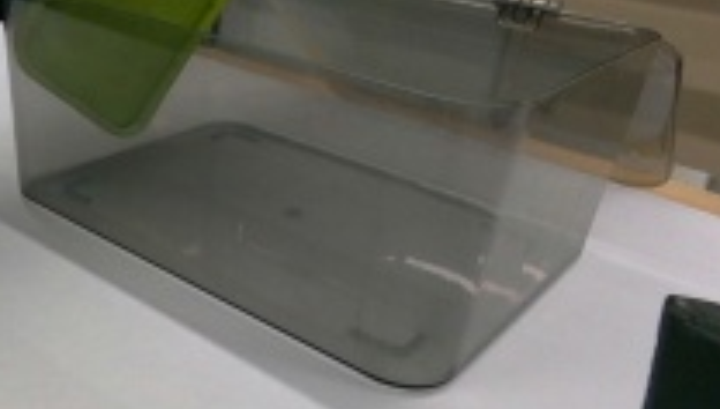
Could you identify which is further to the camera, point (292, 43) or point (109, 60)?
point (292, 43)

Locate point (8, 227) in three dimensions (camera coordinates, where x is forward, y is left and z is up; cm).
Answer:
(30.8, 15.2, -0.9)

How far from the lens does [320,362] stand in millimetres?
257

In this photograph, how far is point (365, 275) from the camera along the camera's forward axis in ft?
0.798

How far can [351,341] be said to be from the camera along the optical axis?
0.253 metres

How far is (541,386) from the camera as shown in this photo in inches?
10.48

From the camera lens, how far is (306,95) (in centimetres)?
23.4

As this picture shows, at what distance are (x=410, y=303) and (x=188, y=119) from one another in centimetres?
9.9

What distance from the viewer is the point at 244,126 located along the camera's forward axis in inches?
9.84

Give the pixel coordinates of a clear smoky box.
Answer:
(358, 188)

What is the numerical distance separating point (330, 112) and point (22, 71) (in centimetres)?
15.6

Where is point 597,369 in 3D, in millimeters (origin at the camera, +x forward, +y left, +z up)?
(281, -82, -59)

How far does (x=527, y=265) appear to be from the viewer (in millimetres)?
282

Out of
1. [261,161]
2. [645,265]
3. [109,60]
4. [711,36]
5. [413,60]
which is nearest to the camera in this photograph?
[261,161]

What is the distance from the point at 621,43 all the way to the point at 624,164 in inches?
4.56

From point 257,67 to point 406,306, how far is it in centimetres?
8.9

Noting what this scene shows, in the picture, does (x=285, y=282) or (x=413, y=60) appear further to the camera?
(x=413, y=60)

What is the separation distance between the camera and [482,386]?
261 mm
